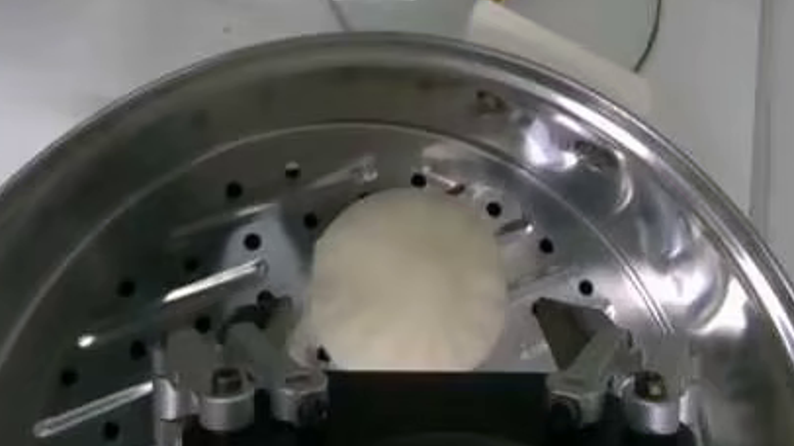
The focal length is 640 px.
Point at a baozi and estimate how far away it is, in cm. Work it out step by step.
Location: (403, 278)
Endpoints: (309, 278), (507, 278)
Span in the image = 507 − 309 = 198 px
Actual span ≈ 7.1 cm
Depth = focal length × actual span ÷ span in the image = 640 × 7.1 ÷ 198 = 22.9 cm
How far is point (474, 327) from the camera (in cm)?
22.0
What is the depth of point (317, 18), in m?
0.46
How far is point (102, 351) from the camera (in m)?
0.23
